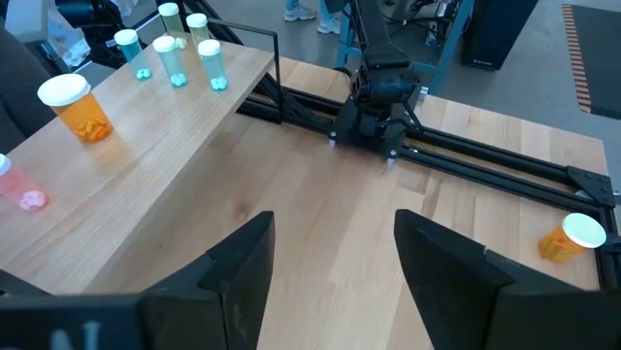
(1) Sliding the ribbed white cap near (165, 44) straight sideways in the image until it meets the orange bottle near (63, 92), which direction would it travel: right or left?
Solution: Left
(2) In image pixel coordinates, with x growing rightward, does the pink bottle near (20, 190) have a larger x value than the ribbed white cap near (165, 44)?
Solution: No
(3) If the gripper moved left, as seen from its wrist camera, would that carry it toward the orange bottle near (63, 92)?
Solution: Yes
(4) If the next step is grabbing the pink bottle near (20, 190), which way, right or left in the camera image, should the gripper head?
Solution: Left
